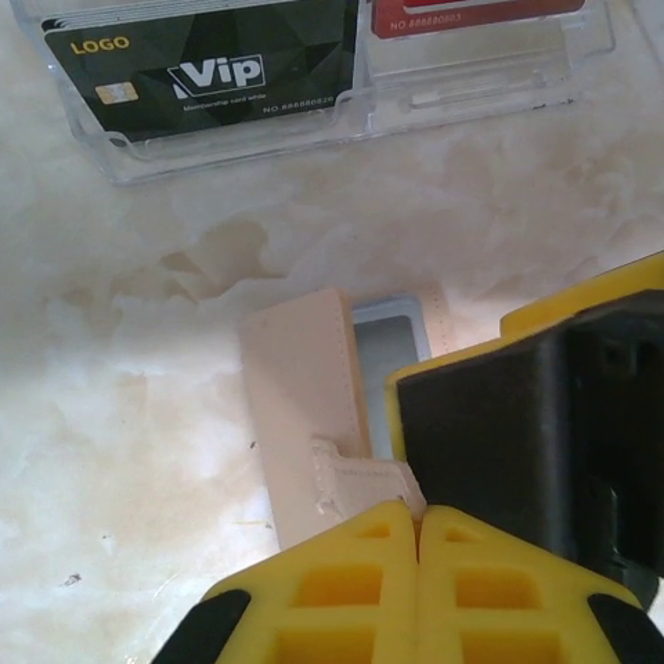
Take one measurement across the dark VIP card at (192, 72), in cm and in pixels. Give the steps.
Actual size ≈ 8.9 cm
Endpoints: (74, 83), (352, 59)
Apparent size = √((352 - 74)² + (83 - 59)²) = 279 px
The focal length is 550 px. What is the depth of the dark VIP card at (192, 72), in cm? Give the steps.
Depth = focal length · actual size / apparent size = 550 · 8.9 / 279 = 17.5 cm
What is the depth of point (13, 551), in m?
0.19
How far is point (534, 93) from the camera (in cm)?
23.6
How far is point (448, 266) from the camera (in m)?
0.23
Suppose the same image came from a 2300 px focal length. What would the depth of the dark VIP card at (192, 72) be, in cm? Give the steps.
Depth = focal length · actual size / apparent size = 2300 · 8.9 / 279 = 73.4 cm
